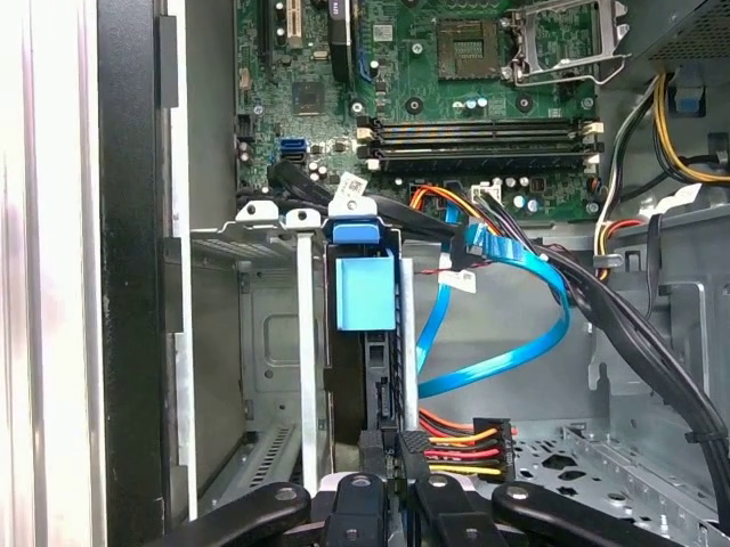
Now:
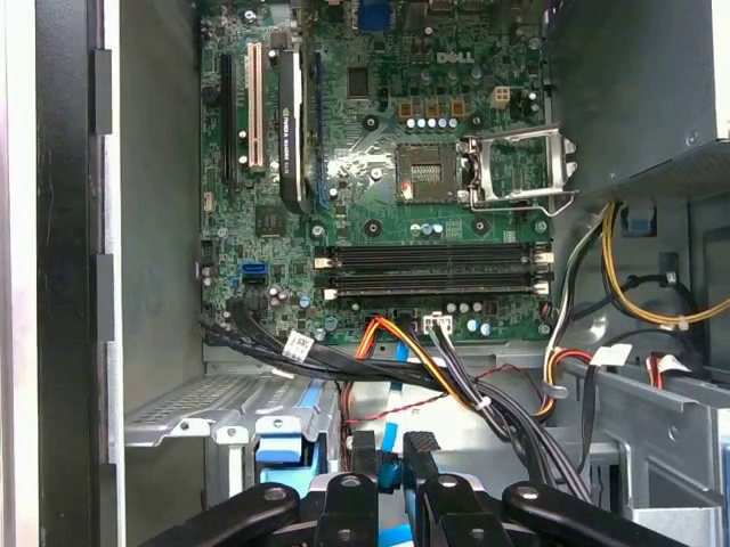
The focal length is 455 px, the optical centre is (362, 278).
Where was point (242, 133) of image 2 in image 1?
[279, 5]
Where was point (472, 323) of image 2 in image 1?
[519, 199]
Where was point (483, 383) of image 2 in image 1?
[538, 246]
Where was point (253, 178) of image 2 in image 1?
[290, 55]
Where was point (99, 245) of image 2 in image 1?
[163, 5]
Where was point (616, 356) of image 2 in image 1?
[683, 199]
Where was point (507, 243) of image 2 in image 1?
[552, 118]
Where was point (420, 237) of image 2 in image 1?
[462, 115]
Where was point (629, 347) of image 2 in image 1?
[697, 185]
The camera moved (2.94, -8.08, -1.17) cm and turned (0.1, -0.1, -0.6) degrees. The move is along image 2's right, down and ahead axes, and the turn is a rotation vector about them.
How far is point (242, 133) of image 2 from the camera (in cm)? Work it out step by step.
Same point in image 1: (279, 5)
Lens distortion: small
With the camera's turn undone = (279, 5) rotated by (-0.1, 0.1, 0.6) degrees = (283, 5)
Disparity in y = 5 - 133 = -128 px
Pixels from centre = 5 - 278 = -273 px
Depth = (focal length × move down - pixels from centre × move ahead) / disparity = (455 × (-8.08) - (-273) × (-1.17)) / (-128) = (-3676.4 - 319.41) / (-128) = -3995.81 / (-128) = 31.2 cm
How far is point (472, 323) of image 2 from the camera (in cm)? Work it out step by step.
Same point in image 1: (519, 199)
Lens distortion: small
With the camera's turn undone = (519, 199) rotated by (-0.1, 0.1, 0.6) degrees = (521, 201)
Disparity in y = 201 - 323 = -122 px
Pixels from centre = 201 - 278 = -77 px
Depth = (focal length × move down - pixels from centre × move ahead) / disparity = (455 × (-8.08) - (-77) × (-1.17)) / (-122) = (-3676.4 - 90.09) / (-122) = -3766.49 / (-122) = 30.9 cm
